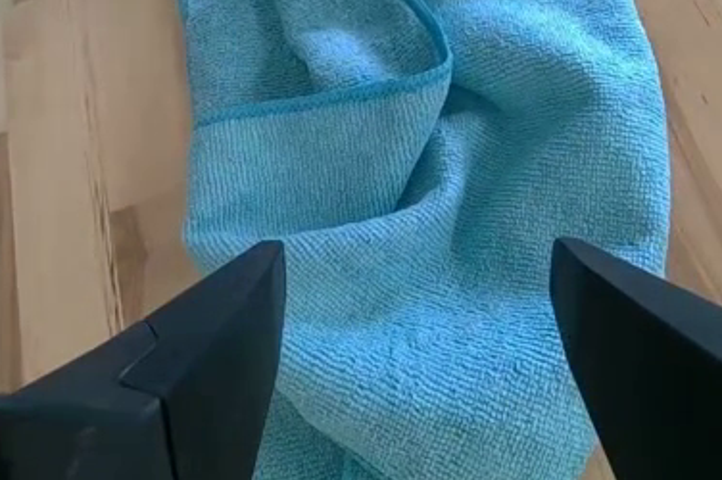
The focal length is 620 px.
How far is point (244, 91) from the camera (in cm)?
26.3
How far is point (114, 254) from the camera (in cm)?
25.7
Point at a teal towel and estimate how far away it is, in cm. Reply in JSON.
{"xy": [429, 131], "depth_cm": 23.1}
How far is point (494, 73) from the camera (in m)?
0.236
